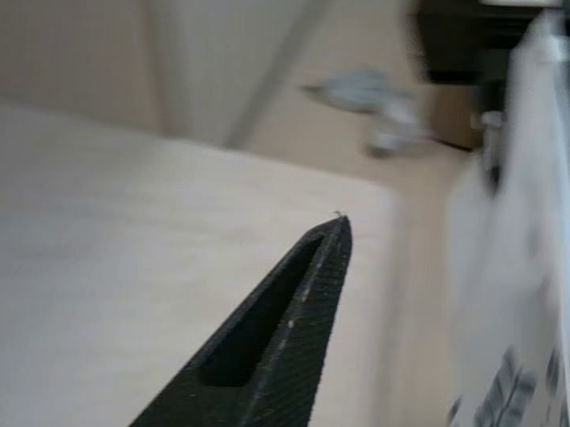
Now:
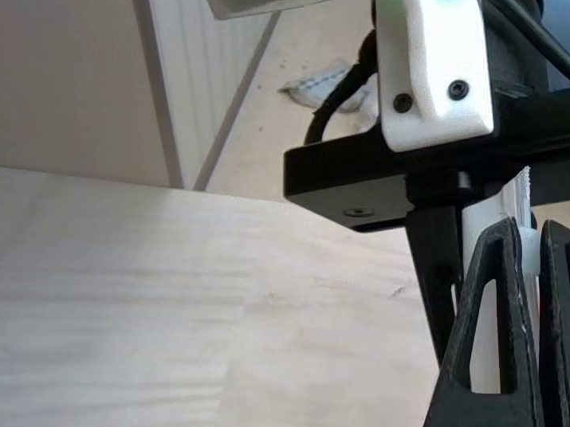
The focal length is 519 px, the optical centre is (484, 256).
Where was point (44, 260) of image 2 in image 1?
[59, 181]
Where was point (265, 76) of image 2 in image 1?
[292, 73]
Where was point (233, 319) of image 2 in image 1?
[207, 243]
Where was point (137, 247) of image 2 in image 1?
[136, 180]
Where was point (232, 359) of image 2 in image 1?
[200, 272]
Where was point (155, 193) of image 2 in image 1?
[157, 140]
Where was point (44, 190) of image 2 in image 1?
[67, 129]
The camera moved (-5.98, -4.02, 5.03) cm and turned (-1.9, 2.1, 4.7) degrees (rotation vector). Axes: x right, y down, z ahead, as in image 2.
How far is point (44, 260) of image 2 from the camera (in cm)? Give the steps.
In image 1: (59, 181)
Lens distortion: too large to triangulate
Depth by eye ~ 28.2 cm
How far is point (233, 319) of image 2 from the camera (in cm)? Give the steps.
In image 1: (207, 243)
Lens distortion: small
Corrected for the turn = (207, 243) rotated by (1.9, -2.1, -4.7) degrees = (181, 249)
Shift in y = 249 - 319 = -70 px
Pixels from centre = 249 - 256 = -7 px
Depth = (focal length * move down - pixels from centre * move ahead) / shift = (519 * (-4.02) - (-7) * 5.03) / (-70) = (-2086.38 - (-35.21)) / (-70) = -2051.17 / (-70) = 29.3 cm
